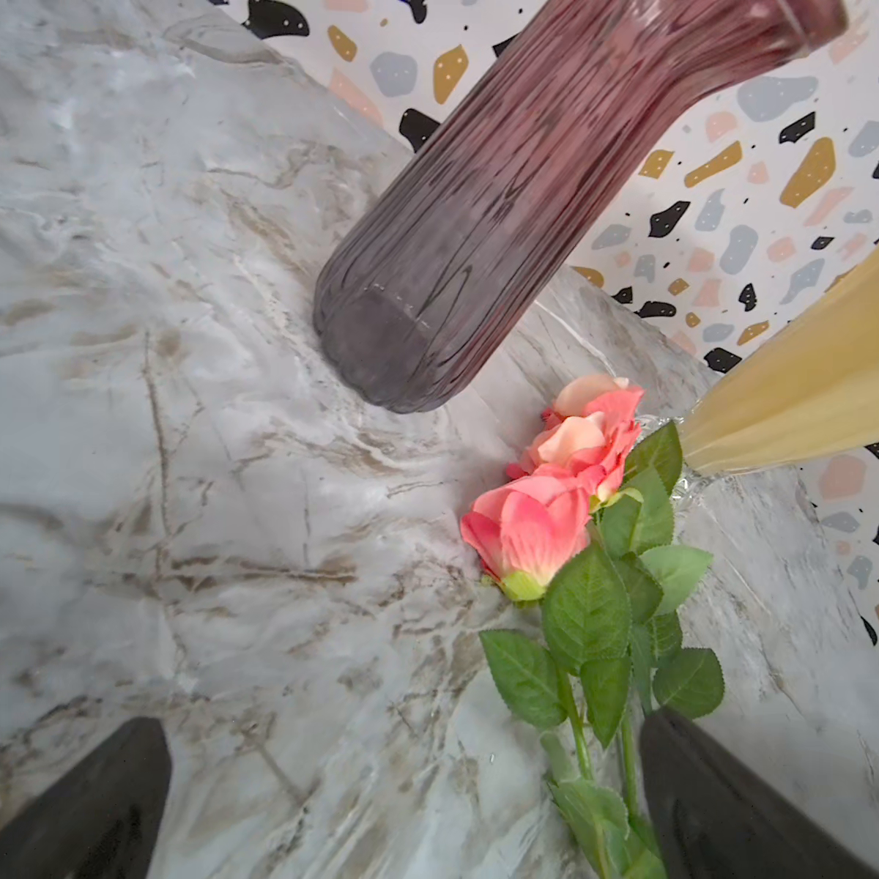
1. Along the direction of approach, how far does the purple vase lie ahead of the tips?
17.5cm.
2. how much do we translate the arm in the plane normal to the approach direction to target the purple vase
1.6cm right, 5.8cm up.
